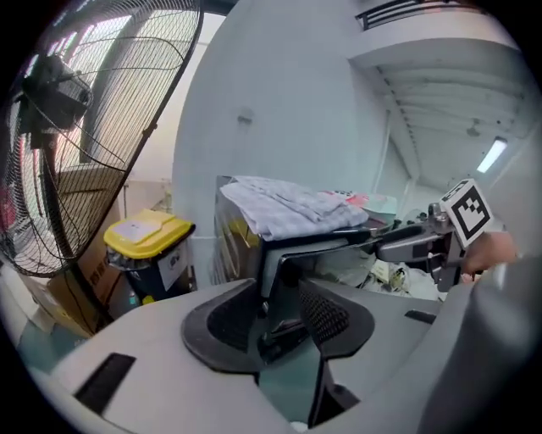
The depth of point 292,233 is 9.7 cm.
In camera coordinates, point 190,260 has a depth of 65.8 cm.
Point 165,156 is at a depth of 77.5 cm.
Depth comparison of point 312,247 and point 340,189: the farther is point 340,189.
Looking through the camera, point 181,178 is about 63.5 cm away.
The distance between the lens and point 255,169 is 82.8 cm.
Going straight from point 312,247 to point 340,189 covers 145.9 cm.
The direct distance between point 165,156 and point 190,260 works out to 83.0 cm.
